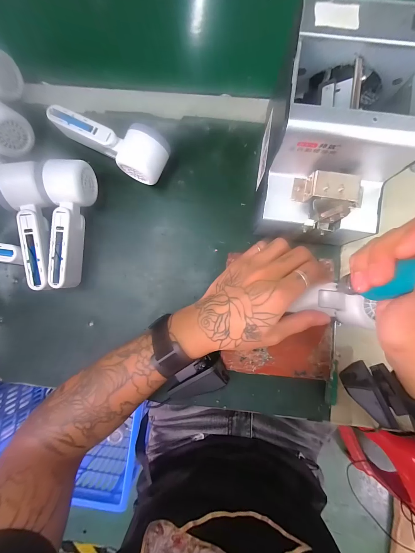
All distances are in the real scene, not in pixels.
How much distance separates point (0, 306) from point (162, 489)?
35.9 centimetres

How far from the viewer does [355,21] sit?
0.641ft

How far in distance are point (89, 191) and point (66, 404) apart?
0.26m

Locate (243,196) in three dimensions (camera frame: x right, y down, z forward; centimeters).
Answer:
(5.1, -11.5, 34.2)

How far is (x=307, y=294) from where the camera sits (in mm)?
264

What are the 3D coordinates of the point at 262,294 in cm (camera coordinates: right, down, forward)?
(5.2, 1.7, 22.8)

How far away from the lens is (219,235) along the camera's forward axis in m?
0.34

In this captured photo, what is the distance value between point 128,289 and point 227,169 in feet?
0.73

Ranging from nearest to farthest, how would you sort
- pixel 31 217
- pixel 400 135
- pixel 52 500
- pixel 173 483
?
pixel 400 135 < pixel 52 500 < pixel 31 217 < pixel 173 483

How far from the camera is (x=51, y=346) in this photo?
1.111 feet

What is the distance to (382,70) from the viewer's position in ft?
0.72

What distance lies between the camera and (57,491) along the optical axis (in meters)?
0.23

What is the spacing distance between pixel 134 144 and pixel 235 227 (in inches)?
6.65

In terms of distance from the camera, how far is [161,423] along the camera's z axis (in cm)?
45.8

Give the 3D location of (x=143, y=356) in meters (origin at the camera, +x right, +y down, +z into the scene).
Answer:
(-0.068, 0.084, 0.250)

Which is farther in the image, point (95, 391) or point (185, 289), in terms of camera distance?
point (185, 289)

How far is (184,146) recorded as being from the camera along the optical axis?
338 millimetres

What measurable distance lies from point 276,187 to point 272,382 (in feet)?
0.81

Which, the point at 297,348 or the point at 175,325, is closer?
the point at 175,325

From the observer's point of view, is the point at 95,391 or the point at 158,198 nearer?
the point at 95,391

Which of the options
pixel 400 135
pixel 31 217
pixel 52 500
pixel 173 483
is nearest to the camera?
pixel 400 135

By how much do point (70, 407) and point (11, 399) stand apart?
659 mm

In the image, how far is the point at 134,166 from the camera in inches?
11.95
